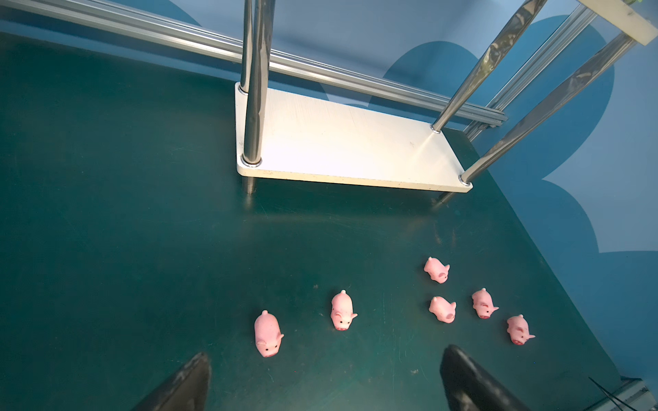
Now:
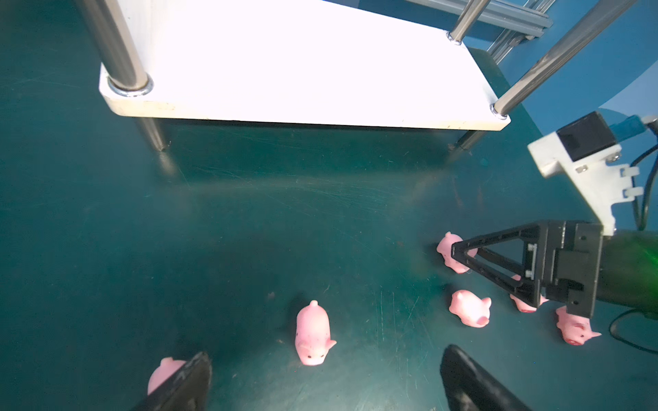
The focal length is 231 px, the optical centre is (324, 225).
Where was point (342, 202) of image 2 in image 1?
[359, 233]
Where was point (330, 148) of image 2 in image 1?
[351, 197]
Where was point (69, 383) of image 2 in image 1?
[209, 321]
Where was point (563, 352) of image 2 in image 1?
[510, 349]
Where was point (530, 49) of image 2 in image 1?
[494, 133]
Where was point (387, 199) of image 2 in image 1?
[388, 233]
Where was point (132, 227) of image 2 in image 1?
[238, 238]
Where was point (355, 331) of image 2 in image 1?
[367, 315]
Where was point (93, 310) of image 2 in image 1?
[220, 282]
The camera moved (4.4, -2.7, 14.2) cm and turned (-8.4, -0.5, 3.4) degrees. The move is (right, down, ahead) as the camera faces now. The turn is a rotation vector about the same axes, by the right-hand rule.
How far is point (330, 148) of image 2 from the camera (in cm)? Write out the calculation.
In image 1: (351, 197)
Lens distortion: small
With the camera's turn undone = (351, 197) rotated by (8.4, 0.5, -3.4) degrees = (351, 160)
Parallax in x = 351 - 330 = 21 px
Pixels from centre = 351 - 324 = 27 px
Depth = (focal length × move right - pixels from centre × move ahead) / parallax = (231 × 4.4 - 27 × 14.2) / 21 = (1016.4 - 383.4) / 21 = 633 / 21 = 30.1 cm
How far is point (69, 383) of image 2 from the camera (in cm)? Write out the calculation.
In image 1: (209, 321)
Lens distortion: small, but non-square pixels can throw off triangulation
Depth ≈ 16.0 cm
